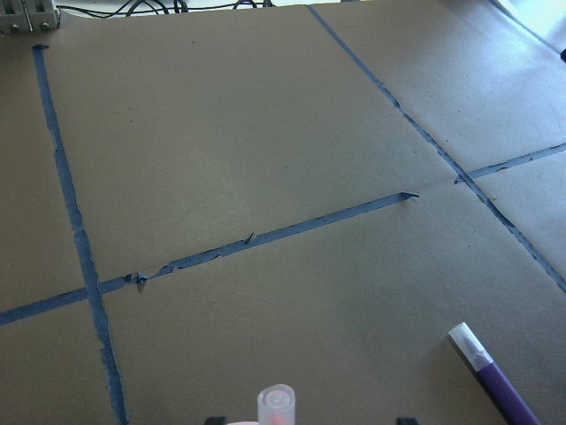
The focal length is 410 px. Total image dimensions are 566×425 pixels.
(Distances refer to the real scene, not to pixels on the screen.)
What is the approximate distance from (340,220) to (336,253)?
4.0 centimetres

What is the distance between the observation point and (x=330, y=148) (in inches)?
18.22

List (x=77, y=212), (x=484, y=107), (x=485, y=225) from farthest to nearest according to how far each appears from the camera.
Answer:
(x=484, y=107)
(x=485, y=225)
(x=77, y=212)

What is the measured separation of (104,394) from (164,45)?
431mm

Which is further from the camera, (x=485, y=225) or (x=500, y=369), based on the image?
(x=485, y=225)

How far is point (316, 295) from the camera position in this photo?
13.52 inches

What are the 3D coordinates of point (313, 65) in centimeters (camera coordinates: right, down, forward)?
(4.1, -20.3, 56.3)

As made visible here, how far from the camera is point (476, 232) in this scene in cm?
41.8

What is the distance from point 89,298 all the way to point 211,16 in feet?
1.506

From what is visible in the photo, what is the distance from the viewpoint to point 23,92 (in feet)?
1.441

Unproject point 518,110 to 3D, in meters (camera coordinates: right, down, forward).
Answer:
(0.331, -0.147, 0.577)

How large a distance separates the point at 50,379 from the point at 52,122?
0.865 feet

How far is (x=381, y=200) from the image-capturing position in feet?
1.396

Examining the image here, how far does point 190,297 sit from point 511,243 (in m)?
0.320

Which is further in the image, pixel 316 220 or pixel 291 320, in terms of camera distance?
pixel 316 220

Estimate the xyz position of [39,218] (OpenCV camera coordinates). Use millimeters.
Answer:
(-206, 3, 347)

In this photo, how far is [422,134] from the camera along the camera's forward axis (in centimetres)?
50.8

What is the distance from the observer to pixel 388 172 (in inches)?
17.83

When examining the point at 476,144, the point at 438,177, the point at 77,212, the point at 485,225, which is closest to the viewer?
the point at 77,212

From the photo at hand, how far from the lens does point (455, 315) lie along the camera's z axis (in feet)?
1.157

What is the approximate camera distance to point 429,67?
611 mm

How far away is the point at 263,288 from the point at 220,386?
0.084 metres

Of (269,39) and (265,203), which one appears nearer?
(265,203)
